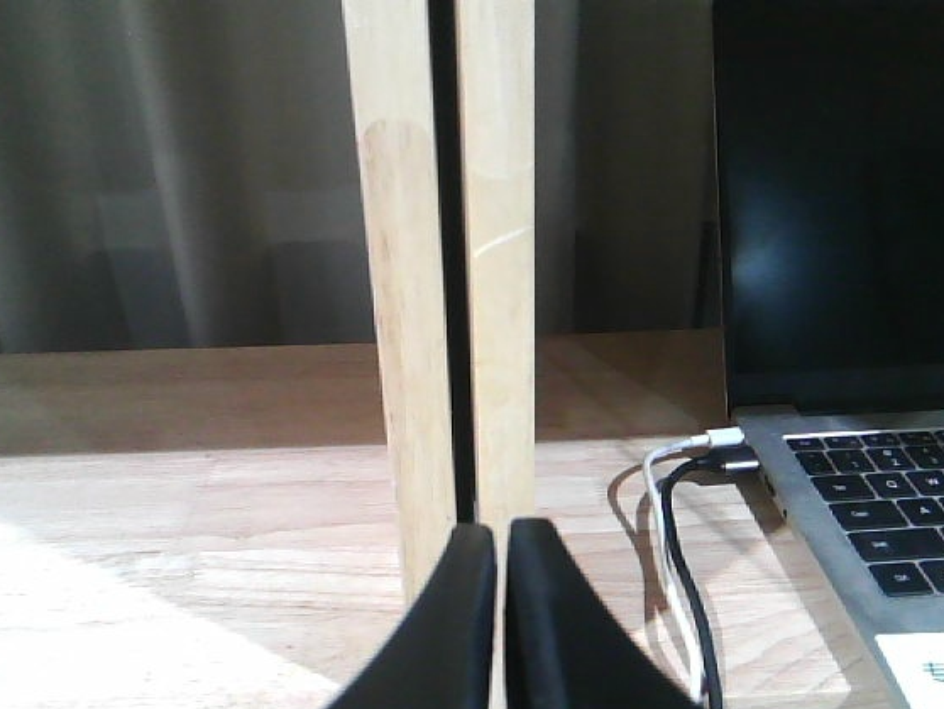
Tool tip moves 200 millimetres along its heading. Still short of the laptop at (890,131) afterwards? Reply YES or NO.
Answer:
YES.
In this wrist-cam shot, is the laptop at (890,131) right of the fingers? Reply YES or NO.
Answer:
YES.
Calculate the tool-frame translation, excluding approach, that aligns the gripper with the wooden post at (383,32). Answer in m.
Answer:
0.024 metres left / 0.074 metres up.
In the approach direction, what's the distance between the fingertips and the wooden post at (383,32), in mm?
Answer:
91 millimetres.
